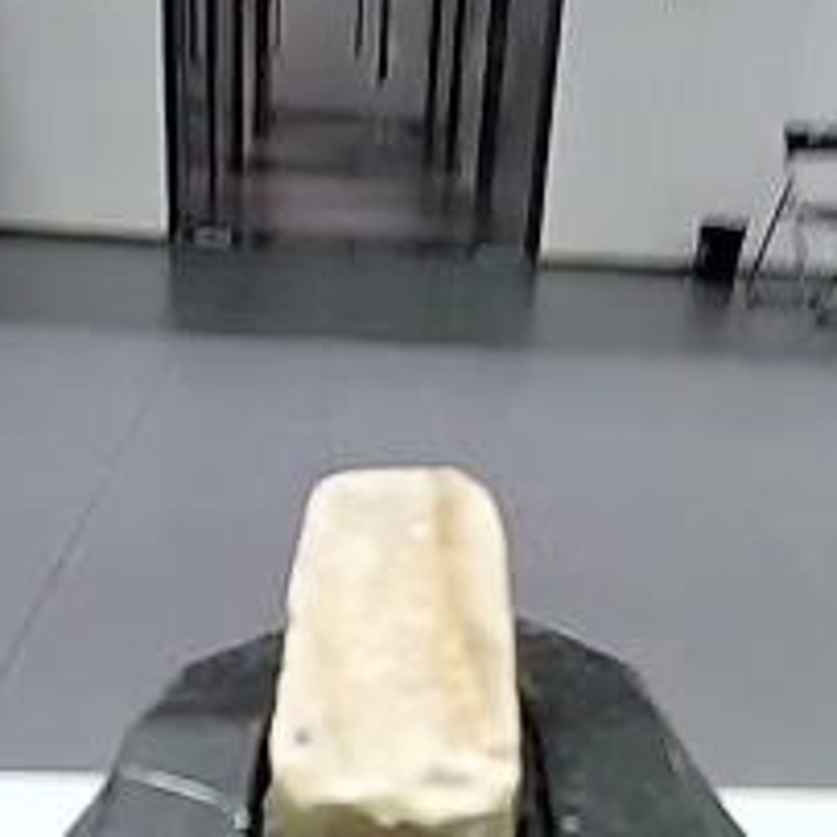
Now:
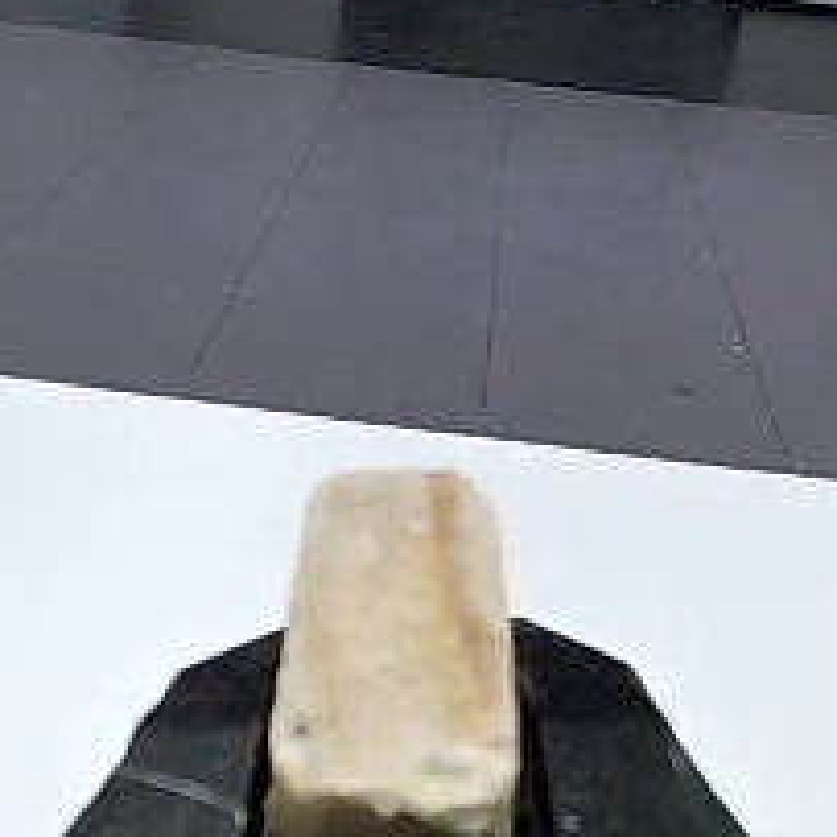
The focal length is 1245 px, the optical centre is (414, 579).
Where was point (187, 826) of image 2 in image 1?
on the gripper
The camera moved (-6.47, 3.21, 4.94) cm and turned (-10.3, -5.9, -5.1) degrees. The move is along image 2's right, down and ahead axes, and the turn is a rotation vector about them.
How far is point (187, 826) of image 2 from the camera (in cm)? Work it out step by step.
In image 1: it moves with the camera, so can't triangulate
Depth by eye ≈ 6.6 cm
